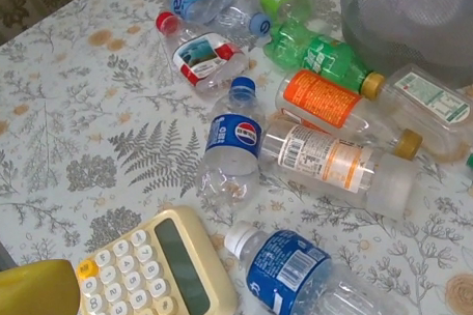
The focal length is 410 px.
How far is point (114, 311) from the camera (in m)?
0.353
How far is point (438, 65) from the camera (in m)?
0.443
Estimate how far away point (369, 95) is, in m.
0.456
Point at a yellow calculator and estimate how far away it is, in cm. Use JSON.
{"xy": [159, 291], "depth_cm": 35.7}
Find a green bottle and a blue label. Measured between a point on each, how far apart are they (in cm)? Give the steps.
Green bottle: at (297, 48), depth ≈ 49.3 cm
Blue label: at (287, 258), depth ≈ 32.2 cm
Gap across the image ≈ 20.0 cm
Depth gap = 49.3 − 32.2 = 17.1 cm
Straight-line distance = √(gap across the image² + depth gap²) = √(20.0² + 17.1²) = 26.3 cm
